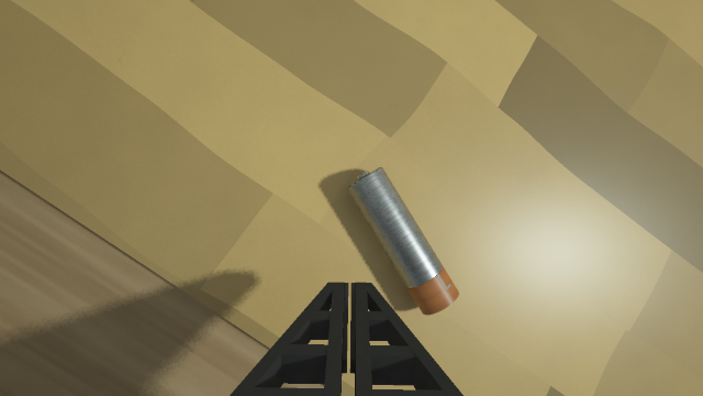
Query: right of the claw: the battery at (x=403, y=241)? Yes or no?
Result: Yes.
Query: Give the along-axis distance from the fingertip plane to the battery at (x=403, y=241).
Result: Looks like 2.6 cm.
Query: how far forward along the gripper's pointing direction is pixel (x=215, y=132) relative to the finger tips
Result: About 4.7 cm along the axis.
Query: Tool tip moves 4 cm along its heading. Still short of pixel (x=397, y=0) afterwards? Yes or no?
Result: Yes.
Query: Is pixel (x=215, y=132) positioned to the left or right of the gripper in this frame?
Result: It's left for pixel (x=215, y=132).
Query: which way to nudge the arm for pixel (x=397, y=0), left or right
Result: Easy: right.
